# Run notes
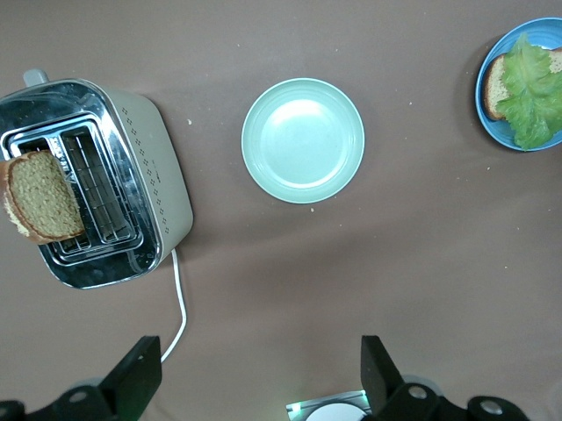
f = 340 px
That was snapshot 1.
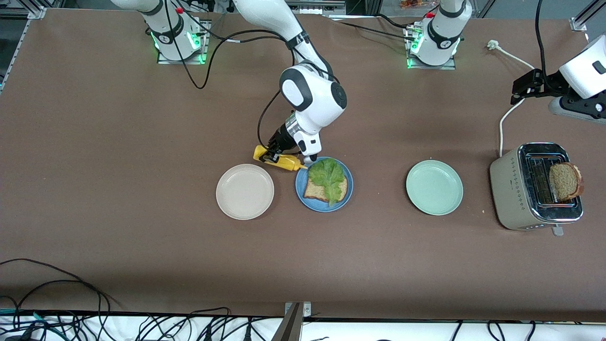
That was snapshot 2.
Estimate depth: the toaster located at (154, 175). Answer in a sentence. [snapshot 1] Its depth is about 0.447 m.
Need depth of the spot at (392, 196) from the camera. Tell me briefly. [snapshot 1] Close to 0.595 m.
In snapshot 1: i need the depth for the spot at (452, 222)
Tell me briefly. Roughly 0.607 m from the viewpoint.
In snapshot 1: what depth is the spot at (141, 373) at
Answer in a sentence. Its depth is about 0.130 m.
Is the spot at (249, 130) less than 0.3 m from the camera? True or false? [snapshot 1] false
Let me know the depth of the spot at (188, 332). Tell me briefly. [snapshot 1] 0.653 m.
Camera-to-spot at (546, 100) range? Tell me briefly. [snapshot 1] Estimated at 0.529 m.
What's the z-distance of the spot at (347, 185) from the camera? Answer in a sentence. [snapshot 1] I'd estimate 0.590 m.
